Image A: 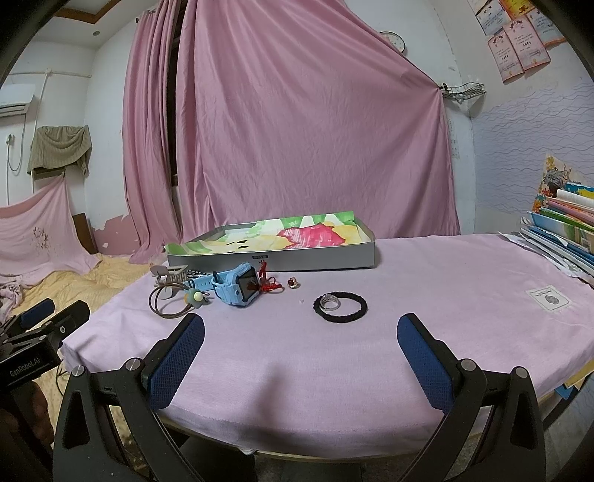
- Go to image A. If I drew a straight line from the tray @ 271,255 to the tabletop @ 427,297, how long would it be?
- The distance is about 210 millimetres.
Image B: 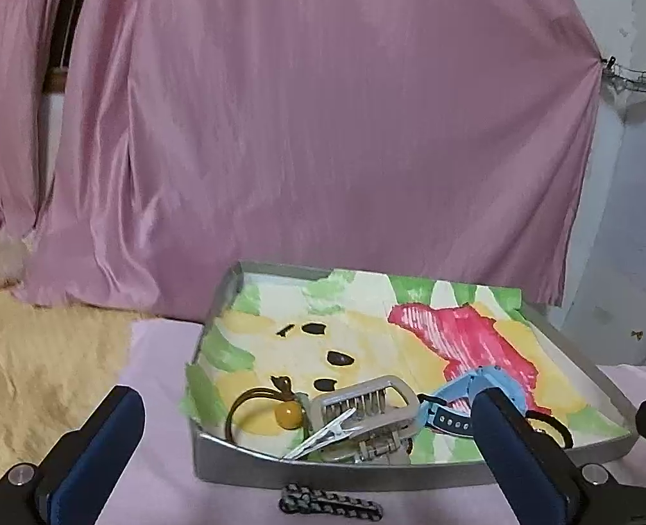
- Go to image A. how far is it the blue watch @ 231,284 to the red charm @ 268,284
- ~62 millimetres
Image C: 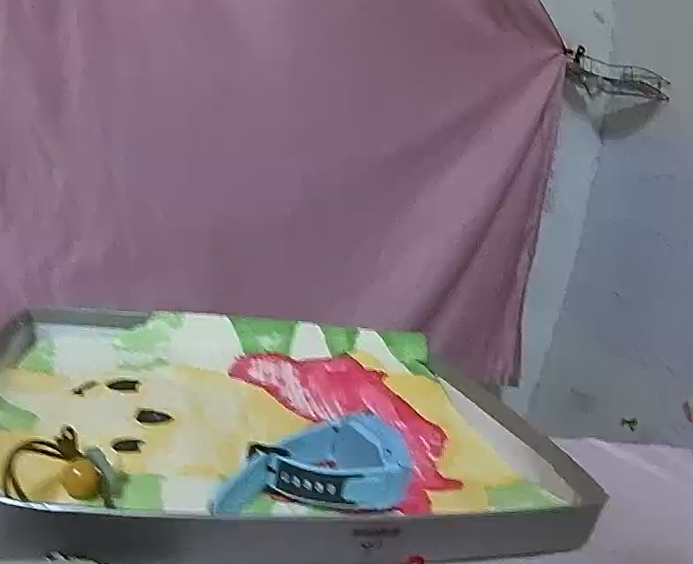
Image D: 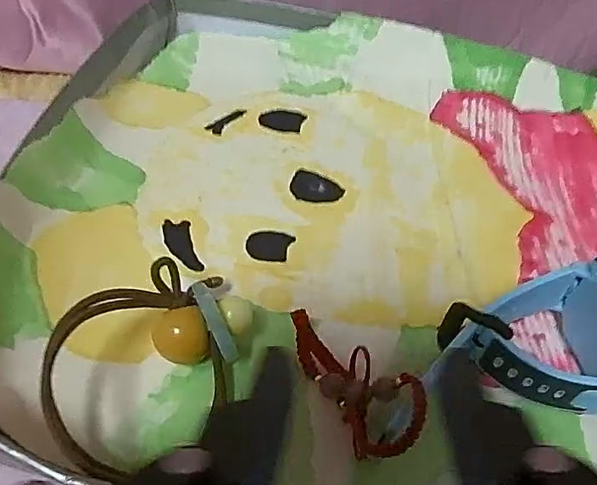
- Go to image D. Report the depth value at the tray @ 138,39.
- Depth: 241 millimetres.
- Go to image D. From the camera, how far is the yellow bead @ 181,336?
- Looks like 145 millimetres.
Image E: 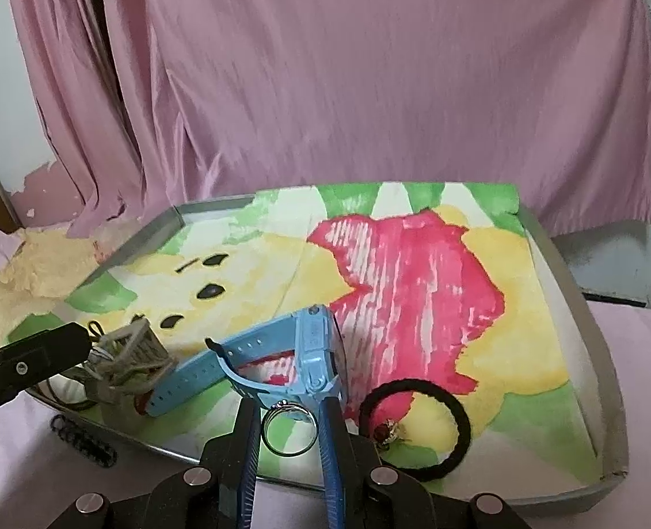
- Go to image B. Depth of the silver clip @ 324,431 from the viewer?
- 187 millimetres from the camera.
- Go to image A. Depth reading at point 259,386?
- It's about 140 millimetres away.
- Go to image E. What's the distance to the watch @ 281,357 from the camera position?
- Close to 193 millimetres.
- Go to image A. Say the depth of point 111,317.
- Close to 219 millimetres.
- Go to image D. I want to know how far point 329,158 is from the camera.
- Its depth is about 233 millimetres.
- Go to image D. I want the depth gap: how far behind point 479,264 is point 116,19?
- That's about 428 millimetres.
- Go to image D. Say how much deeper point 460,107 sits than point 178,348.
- Something like 127 millimetres.
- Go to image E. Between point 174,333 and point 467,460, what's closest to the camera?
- Point 467,460 is the nearer one.
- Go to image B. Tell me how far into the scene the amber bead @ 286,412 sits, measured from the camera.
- Its depth is about 229 millimetres.
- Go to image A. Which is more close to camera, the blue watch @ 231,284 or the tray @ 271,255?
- The blue watch is closer to the camera.
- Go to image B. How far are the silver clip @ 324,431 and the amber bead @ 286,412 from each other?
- Estimated: 49 millimetres.
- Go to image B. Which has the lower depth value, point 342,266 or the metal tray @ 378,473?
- the metal tray @ 378,473
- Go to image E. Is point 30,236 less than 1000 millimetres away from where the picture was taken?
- No.
